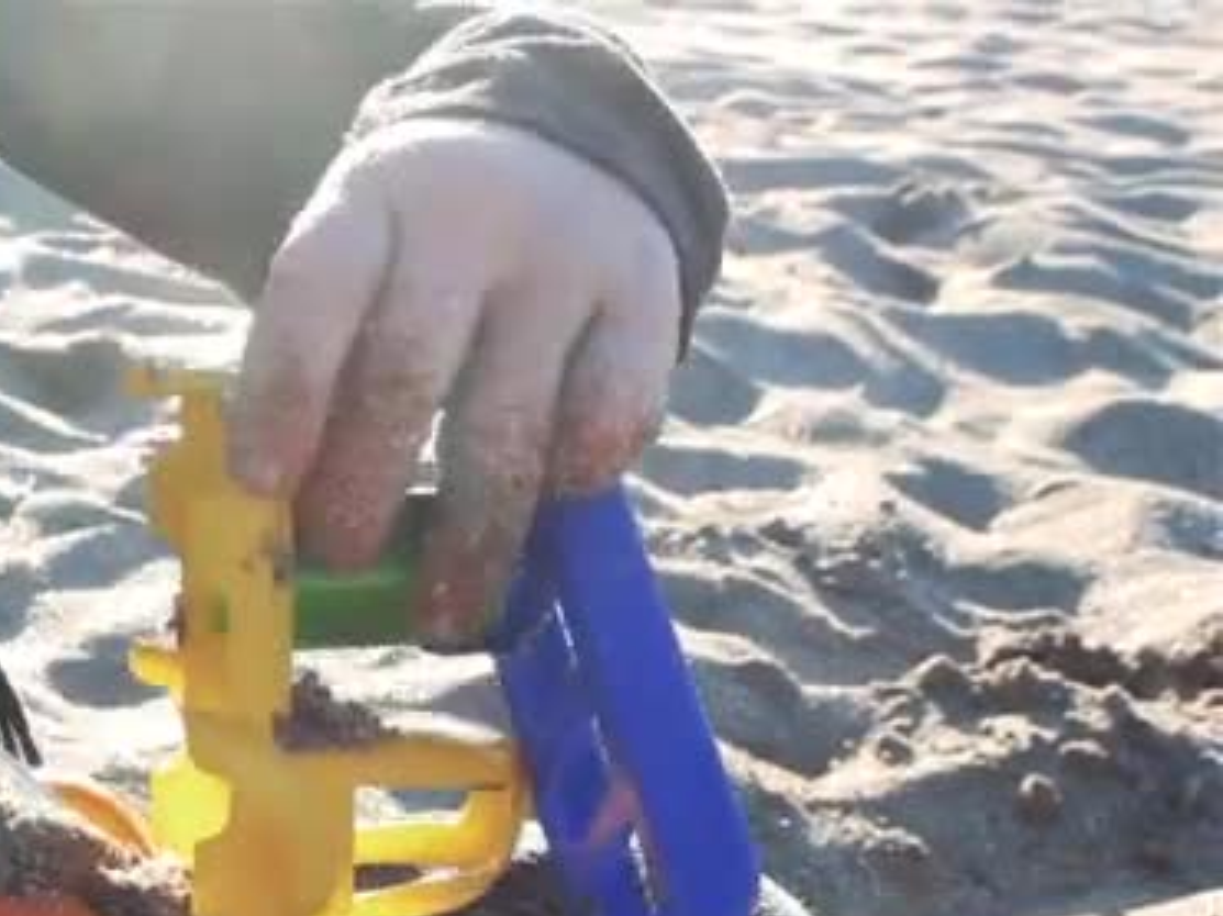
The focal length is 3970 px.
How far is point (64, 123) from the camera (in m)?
0.88
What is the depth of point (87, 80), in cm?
86.7
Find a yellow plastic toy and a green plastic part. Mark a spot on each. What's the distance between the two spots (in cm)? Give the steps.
Yellow plastic toy: at (268, 785), depth ~ 69.3 cm
Green plastic part: at (364, 591), depth ~ 70.2 cm
Gap across the image ~ 3.8 cm
Depth gap = 70.2 - 69.3 = 0.9 cm
Straight-line distance = sqrt(gap across the image**2 + depth gap**2) = sqrt(3.8**2 + 0.9**2) = 3.9 cm
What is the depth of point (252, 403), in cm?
69.1
